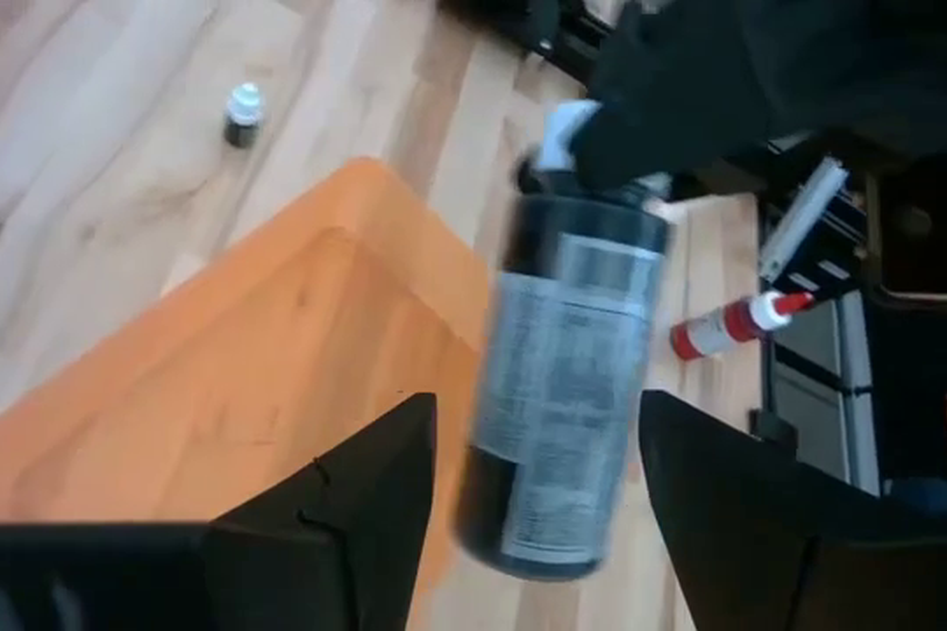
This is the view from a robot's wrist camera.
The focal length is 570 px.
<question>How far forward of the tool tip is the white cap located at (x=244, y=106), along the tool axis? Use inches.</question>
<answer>10.5</answer>
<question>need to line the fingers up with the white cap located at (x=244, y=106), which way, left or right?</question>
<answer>left</answer>
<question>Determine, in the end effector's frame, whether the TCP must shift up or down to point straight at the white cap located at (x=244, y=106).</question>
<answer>up</answer>
